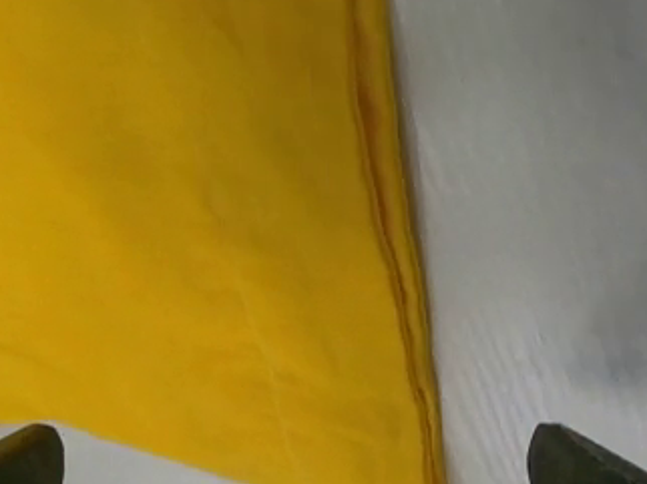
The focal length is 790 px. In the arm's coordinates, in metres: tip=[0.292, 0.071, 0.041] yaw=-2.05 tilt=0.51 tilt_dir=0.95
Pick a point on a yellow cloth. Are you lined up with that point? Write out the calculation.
Yellow cloth: pixel (39, 103)
Spot straight below the gripper: (368, 328)
Gap right in the image ≈ -0.080 m
Gap up in the image ≈ 0.033 m
Image right, in the arm's axes = (cos(yaw), sin(yaw)) = (cos(-2.05), sin(-2.05)) = (-0.461, -0.887)
Image up, in the arm's axes = (-sin(yaw), cos(yaw)) = (0.887, -0.461)
Move = gap right × image right + gap up × image up = -0.080 × (-0.461, -0.887) + 0.033 × (0.887, -0.461) = (0.066, 0.056) m
Goal = tip + move = (0.292, 0.071) + (0.066, 0.056) = (0.358, 0.127) m
Distance to move = √(0.066² + 0.056²) = 0.087 m
Lined up (within 0.02 m)? 0.087 ≥ 0.02, so no
